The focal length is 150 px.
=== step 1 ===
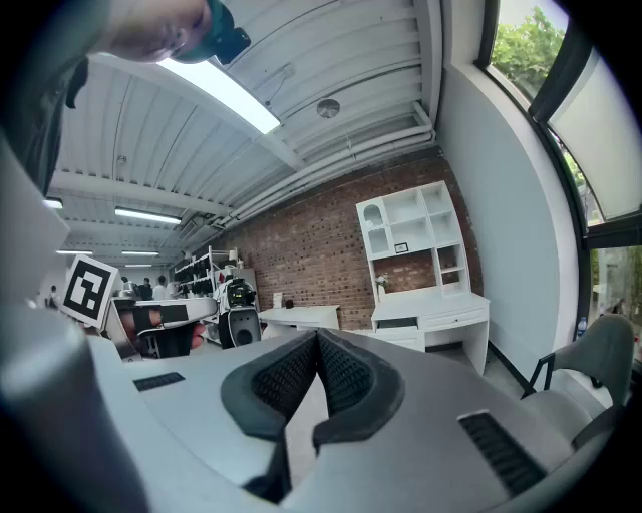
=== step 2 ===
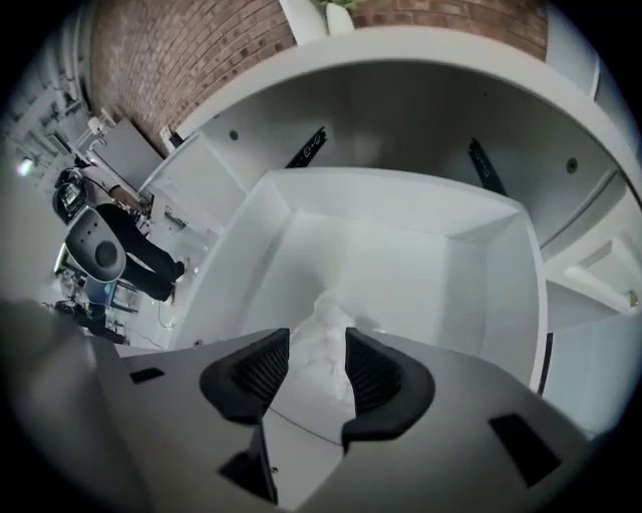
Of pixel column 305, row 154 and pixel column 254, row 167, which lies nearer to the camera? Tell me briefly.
Pixel column 305, row 154, I think.
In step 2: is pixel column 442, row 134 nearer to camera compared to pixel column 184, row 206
yes
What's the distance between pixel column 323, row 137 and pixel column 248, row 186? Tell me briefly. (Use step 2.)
That's roughly 2.1 ft.
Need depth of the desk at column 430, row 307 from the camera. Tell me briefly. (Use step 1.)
Its depth is about 3.6 ft.
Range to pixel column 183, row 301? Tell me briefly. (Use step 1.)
That's 0.4 ft.
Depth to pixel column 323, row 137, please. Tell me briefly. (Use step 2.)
It's 1.1 ft away.
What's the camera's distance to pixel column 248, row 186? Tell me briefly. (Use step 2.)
Pixel column 248, row 186 sits about 2.6 ft away.
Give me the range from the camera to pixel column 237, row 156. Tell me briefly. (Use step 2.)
About 2.1 ft from the camera.
